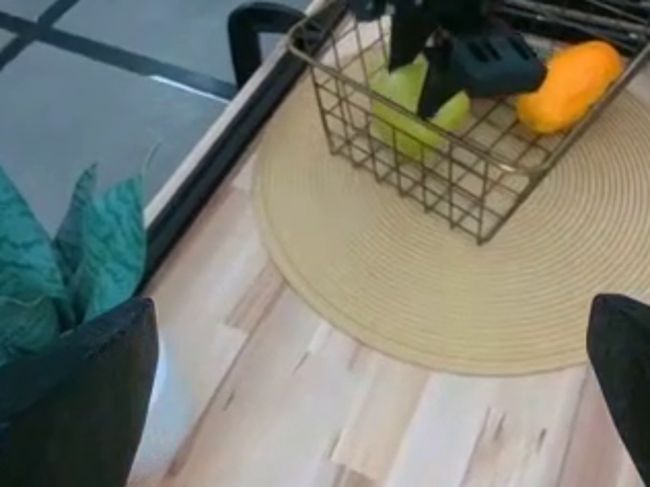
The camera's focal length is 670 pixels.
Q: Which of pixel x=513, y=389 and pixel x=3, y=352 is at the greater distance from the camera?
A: Pixel x=513, y=389.
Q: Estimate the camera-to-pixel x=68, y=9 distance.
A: 2272 mm.
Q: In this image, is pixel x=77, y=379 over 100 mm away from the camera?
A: No.
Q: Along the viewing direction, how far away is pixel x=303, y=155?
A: 597 mm.
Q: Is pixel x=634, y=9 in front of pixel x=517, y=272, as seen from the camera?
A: No.
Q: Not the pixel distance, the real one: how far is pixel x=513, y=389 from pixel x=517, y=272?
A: 96 mm.
